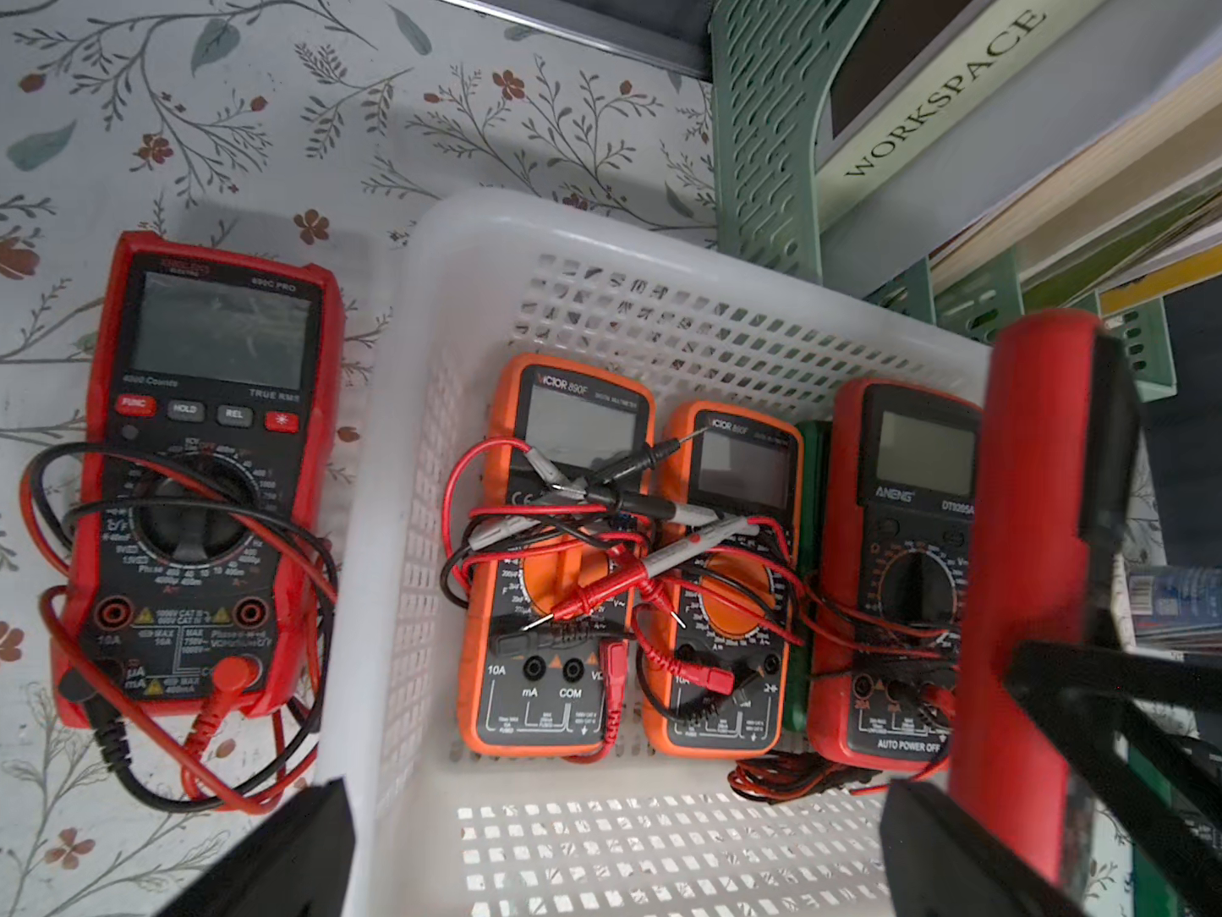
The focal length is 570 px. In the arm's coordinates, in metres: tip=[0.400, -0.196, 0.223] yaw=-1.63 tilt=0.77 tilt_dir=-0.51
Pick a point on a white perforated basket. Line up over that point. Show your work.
White perforated basket: at (539, 876)
Spot straight below the gripper: (460, 692)
Error right in the picture ≈ 0.030 m
Error up in the picture ≈ -0.064 m
Picture right, in the arm's axes = (cos(yaw), sin(yaw)) = (cos(-1.63), sin(-1.63)) = (-0.059, -0.998)
Picture up, in the arm's axes = (-sin(yaw), cos(yaw)) = (0.998, -0.059)
Move = error right × picture right + error up × picture up = 0.030 × (-0.059, -0.998) + (-0.064) × (0.998, -0.059) = (-0.066, -0.026) m
Target = tip + move = (0.400, -0.196) + (-0.066, -0.026) = (0.334, -0.222) m
Length of the move = √((-0.066)² + (-0.026)²) = 0.071 m
Lined up to begin with (within 0.02 m)? 0.071 ≥ 0.02, so no
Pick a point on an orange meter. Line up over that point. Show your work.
Orange meter: at (584, 414)
Spot straight below the gripper: (460, 692)
Error right in the picture ≈ 0.050 m
Error up in the picture ≈ 0.118 m
Picture right, in the arm's axes = (cos(yaw), sin(yaw)) = (cos(-1.63), sin(-1.63)) = (-0.059, -0.998)
Picture up, in the arm's axes = (-sin(yaw), cos(yaw)) = (0.998, -0.059)
Move = error right × picture right + error up × picture up = 0.050 × (-0.059, -0.998) + 0.118 × (0.998, -0.059) = (0.115, -0.057) m
Target = tip + move = (0.400, -0.196) + (0.115, -0.057) = (0.515, -0.253) m
Length of the move = √(0.115² + (-0.057)²) = 0.128 m
Lined up to begin with (within 0.02 m)? 0.128 ≥ 0.02, so no
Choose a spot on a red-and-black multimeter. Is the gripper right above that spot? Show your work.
Red-and-black multimeter: at (900, 492)
Spot straight below the gripper: (460, 692)
Error right in the picture ≈ 0.214 m
Error up in the picture ≈ 0.088 m
Picture right, in the arm's axes = (cos(yaw), sin(yaw)) = (cos(-1.63), sin(-1.63)) = (-0.059, -0.998)
Picture up, in the arm's axes = (-sin(yaw), cos(yaw)) = (0.998, -0.059)
Move = error right × picture right + error up × picture up = 0.214 × (-0.059, -0.998) + 0.088 × (0.998, -0.059) = (0.075, -0.219) m
Target = tip + move = (0.400, -0.196) + (0.075, -0.219) = (0.475, -0.415) m
Length of the move = √(0.075² + (-0.219)²) = 0.231 m
Lined up (within 0.02 m)? 0.231 ≥ 0.02, so no
